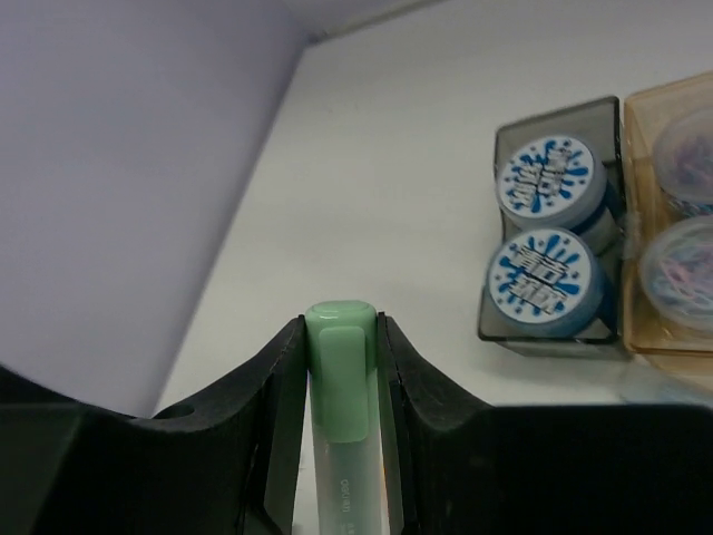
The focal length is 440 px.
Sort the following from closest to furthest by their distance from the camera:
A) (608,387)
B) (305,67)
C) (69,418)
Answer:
(69,418)
(608,387)
(305,67)

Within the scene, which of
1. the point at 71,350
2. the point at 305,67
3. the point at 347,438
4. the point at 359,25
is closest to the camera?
the point at 347,438

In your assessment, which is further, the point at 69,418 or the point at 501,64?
the point at 501,64

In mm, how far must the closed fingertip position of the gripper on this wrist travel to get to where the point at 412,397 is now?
70

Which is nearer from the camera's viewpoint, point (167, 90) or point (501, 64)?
point (501, 64)

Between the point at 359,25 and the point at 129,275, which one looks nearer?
the point at 129,275

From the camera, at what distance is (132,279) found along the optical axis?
1.937 feet

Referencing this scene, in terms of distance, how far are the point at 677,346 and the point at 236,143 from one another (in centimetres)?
61.8

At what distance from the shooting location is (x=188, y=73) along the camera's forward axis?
0.603m

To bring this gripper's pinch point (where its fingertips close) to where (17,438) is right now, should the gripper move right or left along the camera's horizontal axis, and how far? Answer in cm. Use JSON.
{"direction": "left", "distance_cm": 2.0}

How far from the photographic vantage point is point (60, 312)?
537mm

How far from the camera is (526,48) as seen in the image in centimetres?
41.5

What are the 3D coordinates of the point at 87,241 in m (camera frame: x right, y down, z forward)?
(-0.340, -0.037, 0.547)

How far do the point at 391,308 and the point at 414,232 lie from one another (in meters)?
0.076

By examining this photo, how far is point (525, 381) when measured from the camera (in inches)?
12.06

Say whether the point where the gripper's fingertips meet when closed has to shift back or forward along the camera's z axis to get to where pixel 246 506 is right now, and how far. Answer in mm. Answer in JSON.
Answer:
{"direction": "back", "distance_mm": 82}

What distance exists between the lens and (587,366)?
0.934ft

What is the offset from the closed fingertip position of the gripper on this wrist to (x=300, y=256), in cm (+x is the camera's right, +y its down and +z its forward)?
(-6.4, -3.6, 37.2)

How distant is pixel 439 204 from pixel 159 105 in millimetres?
413

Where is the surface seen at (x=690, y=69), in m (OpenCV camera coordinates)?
(0.236, -0.143, 0.310)

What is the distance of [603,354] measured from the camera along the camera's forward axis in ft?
0.885

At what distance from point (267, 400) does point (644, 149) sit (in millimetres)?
269

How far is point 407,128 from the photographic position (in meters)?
0.482

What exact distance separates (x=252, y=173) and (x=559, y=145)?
521 mm

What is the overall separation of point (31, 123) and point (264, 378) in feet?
1.843

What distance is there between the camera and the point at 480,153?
0.404m

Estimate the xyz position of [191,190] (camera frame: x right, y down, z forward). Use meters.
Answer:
(-0.241, -0.116, 0.631)
